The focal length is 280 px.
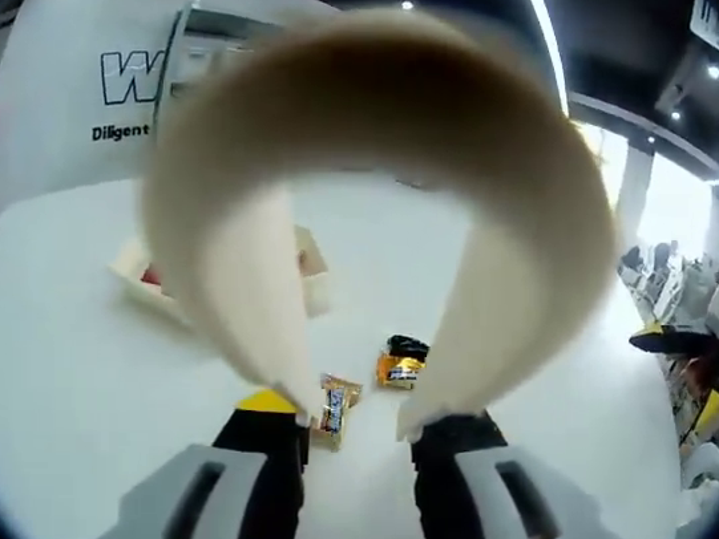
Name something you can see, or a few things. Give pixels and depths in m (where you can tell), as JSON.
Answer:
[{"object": "dark packet", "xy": [406, 345], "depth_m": 0.198}, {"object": "shallow pale wooden container", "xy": [136, 275]}, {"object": "small orange wrapped snack", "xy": [336, 405]}, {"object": "white bench", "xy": [48, 368]}]

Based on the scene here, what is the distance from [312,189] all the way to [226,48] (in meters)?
1.611

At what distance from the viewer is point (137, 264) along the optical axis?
20.5 centimetres

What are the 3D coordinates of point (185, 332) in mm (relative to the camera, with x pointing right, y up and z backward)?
(-134, -49, -182)

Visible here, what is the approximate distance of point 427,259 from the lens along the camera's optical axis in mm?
409

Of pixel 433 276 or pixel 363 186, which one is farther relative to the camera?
pixel 363 186

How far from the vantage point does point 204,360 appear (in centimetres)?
16.6

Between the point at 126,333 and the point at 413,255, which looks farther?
the point at 413,255

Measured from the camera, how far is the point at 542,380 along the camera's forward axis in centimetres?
19.8

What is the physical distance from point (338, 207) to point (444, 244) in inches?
9.44

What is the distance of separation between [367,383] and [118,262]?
232 mm

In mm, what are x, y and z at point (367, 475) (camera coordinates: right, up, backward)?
(4, -108, -118)

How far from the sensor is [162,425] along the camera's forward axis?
0.111 m

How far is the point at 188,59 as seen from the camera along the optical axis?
46.38 inches

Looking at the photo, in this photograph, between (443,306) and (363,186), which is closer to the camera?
(443,306)

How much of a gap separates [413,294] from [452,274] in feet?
0.325

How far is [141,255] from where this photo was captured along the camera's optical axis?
0.221 metres

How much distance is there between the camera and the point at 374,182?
40.12 inches
